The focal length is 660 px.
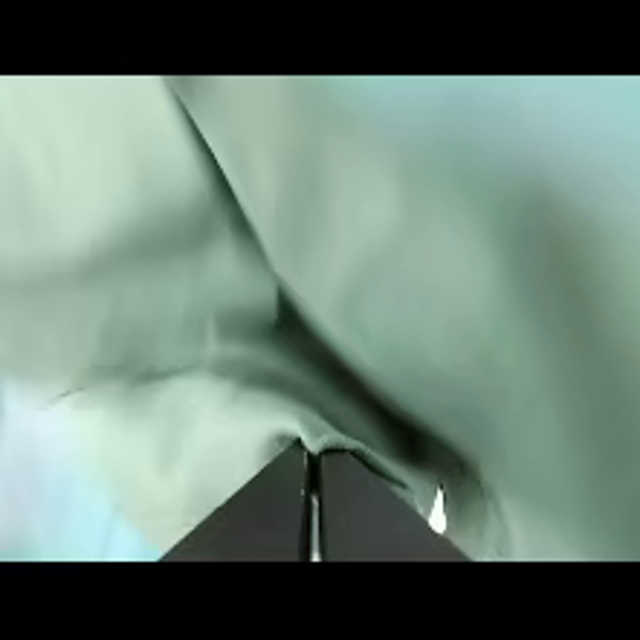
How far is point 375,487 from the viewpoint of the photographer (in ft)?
0.435

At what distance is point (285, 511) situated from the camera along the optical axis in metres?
0.120

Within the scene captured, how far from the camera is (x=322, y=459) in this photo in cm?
14.9

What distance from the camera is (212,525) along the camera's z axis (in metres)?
0.113

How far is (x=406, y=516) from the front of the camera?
0.391 feet
